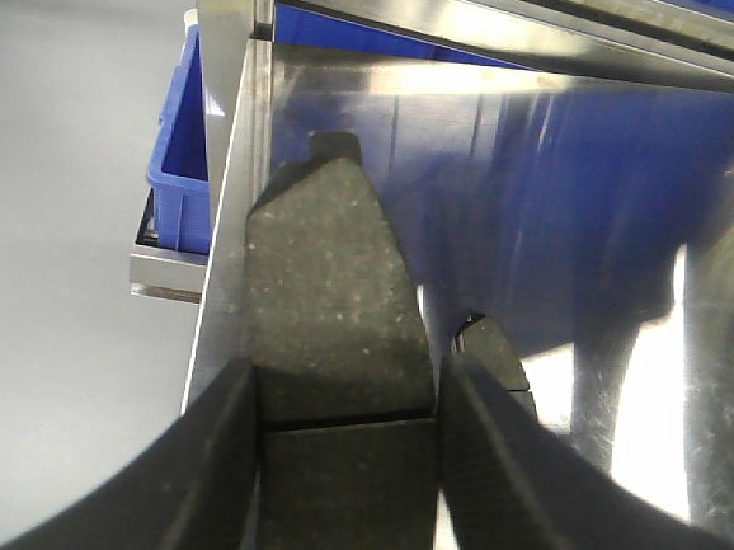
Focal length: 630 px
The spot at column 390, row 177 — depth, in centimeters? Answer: Roughly 45.9 centimeters
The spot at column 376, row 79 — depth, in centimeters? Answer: Roughly 52.6 centimeters
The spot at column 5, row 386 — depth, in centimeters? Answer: Roughly 111.3 centimeters
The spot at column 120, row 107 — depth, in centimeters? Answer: Roughly 156.2 centimeters
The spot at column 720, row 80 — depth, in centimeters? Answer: Roughly 60.4 centimeters
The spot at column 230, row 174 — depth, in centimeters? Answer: Roughly 43.8 centimeters
